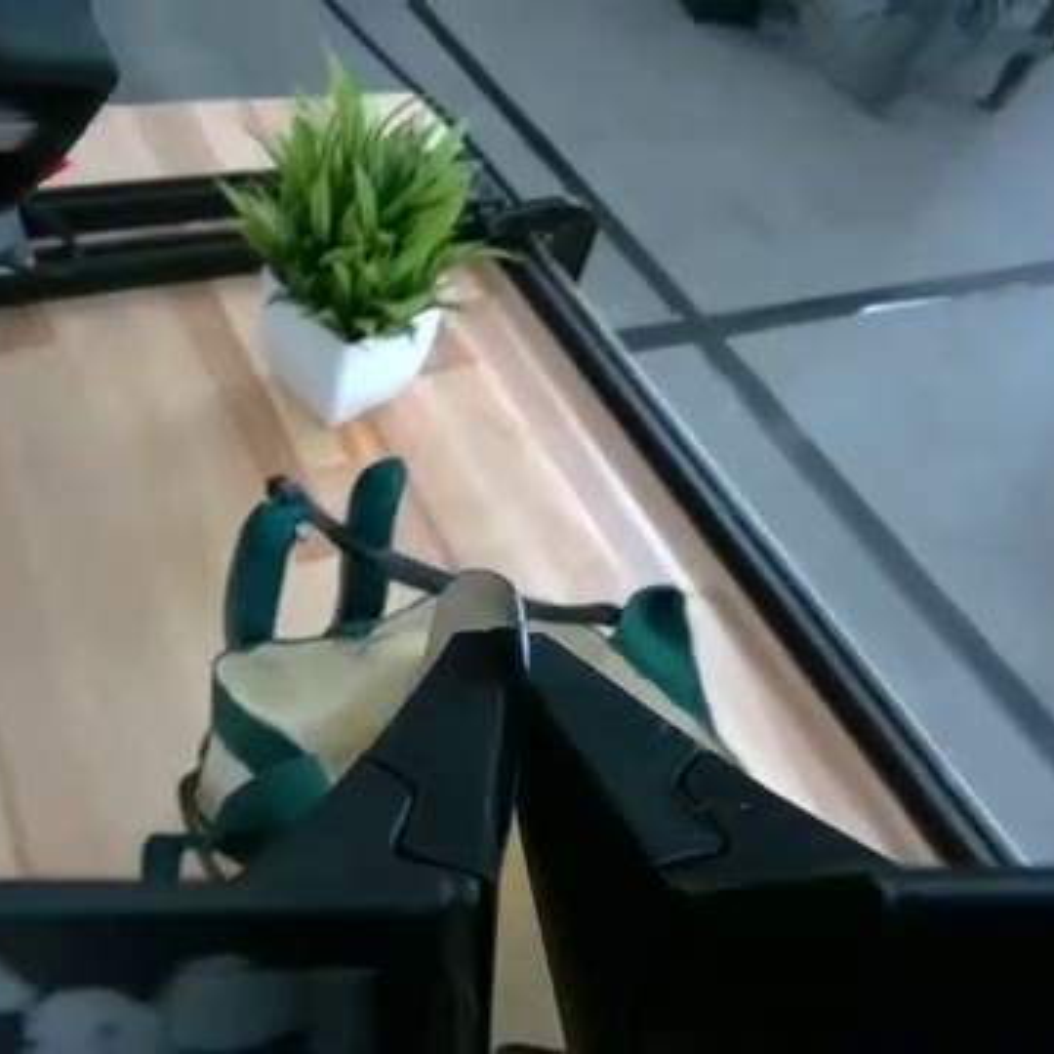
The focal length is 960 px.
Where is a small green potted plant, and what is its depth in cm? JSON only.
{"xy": [355, 218], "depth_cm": 40.1}
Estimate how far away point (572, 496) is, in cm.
49.9
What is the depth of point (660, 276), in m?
2.144
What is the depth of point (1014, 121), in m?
3.078
